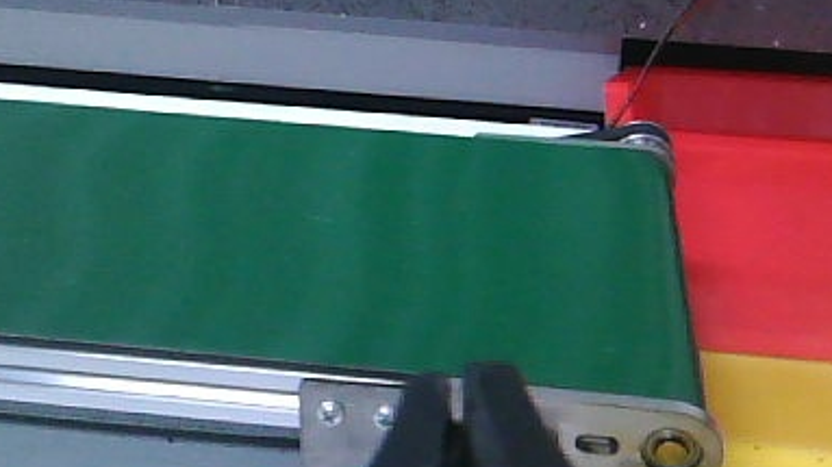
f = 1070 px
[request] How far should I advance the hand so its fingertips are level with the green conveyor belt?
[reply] 219 mm
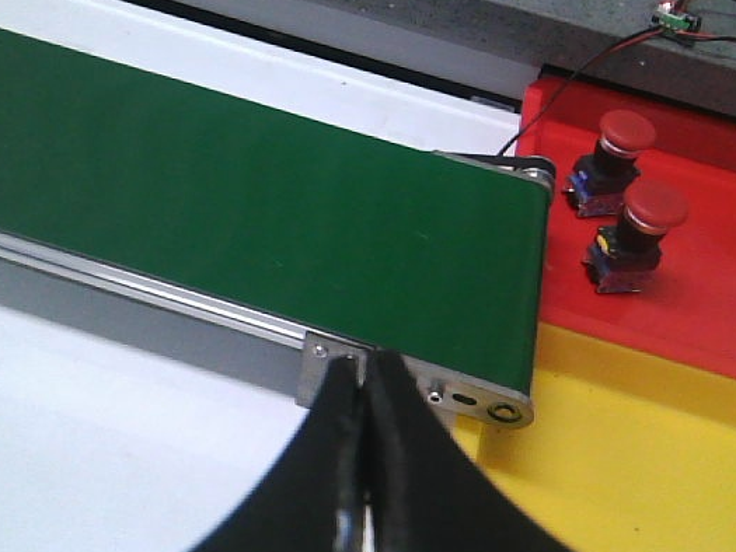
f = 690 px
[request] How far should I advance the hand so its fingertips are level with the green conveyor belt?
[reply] 257 mm
